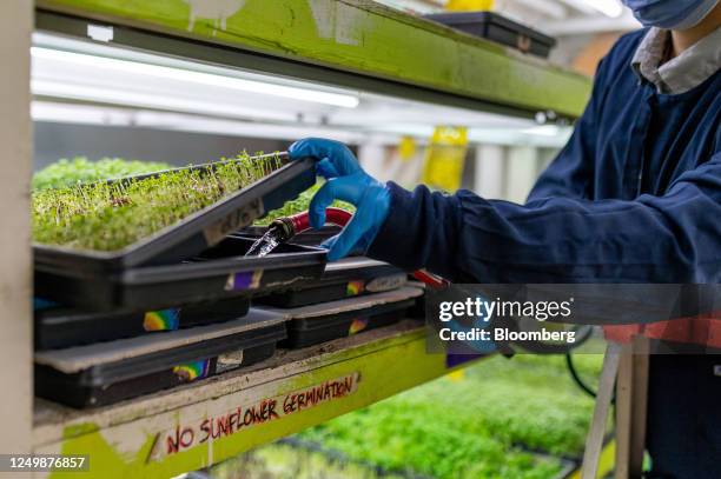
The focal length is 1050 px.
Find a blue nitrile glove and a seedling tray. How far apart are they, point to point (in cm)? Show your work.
Blue nitrile glove: at (344, 191), depth ≈ 154.0 cm
Seedling tray: at (186, 278), depth ≈ 139.0 cm
Difference across the image ≈ 24.0 cm
Depth difference = 154.0 - 139.0 = 15.0 cm
Distance = √(difference across the image² + depth difference²) = √(24.0² + 15.0²) = 28.3 cm
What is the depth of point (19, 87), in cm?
135.0
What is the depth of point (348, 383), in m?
1.879
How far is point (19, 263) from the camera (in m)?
1.359
